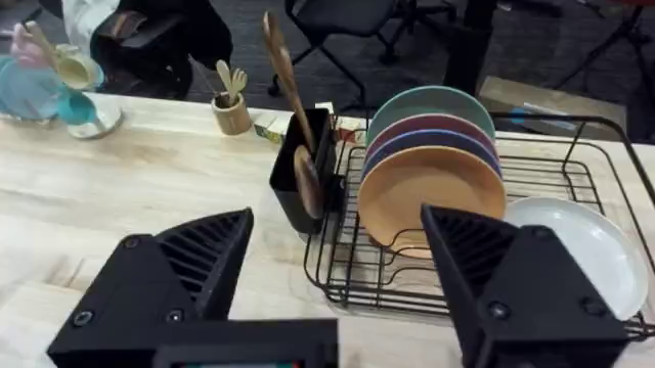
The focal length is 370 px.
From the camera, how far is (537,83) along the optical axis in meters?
2.213

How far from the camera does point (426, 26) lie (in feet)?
8.542

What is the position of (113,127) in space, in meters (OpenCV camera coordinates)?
(-0.432, -0.102, 0.737)

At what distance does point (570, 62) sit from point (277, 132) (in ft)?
7.798

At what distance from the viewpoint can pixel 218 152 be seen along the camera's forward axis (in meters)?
0.680

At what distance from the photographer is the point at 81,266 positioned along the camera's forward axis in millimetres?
544

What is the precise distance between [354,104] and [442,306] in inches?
70.83

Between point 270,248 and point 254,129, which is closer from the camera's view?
point 270,248

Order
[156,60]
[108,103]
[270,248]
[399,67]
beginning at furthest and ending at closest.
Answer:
1. [399,67]
2. [156,60]
3. [108,103]
4. [270,248]

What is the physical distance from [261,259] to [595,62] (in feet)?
8.553

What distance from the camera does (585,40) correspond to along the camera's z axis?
97.05 inches

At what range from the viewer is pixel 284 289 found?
0.503 meters

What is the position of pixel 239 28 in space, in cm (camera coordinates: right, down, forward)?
(-70.8, -116.4, 288.0)

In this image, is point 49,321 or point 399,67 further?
point 399,67

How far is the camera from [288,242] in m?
0.547

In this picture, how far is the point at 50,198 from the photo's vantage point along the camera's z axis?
63.3 cm

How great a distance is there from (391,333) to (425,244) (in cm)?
12.2
